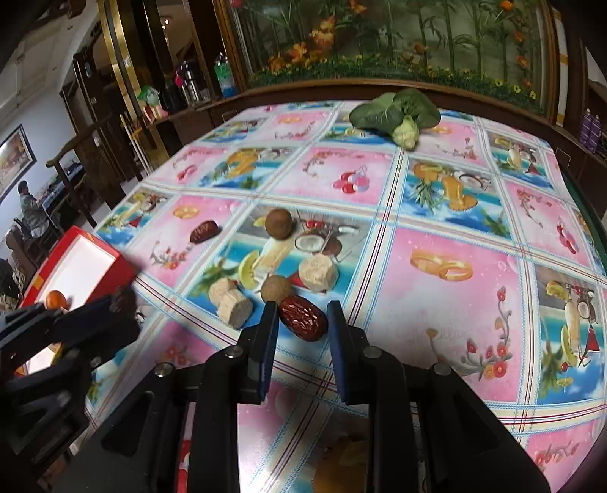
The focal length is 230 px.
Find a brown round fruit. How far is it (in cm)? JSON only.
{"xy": [279, 221], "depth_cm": 19.3}
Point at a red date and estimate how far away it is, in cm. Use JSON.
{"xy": [302, 317], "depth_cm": 11.7}
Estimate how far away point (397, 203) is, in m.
0.21
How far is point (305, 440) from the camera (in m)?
0.10
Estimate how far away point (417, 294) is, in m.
0.15
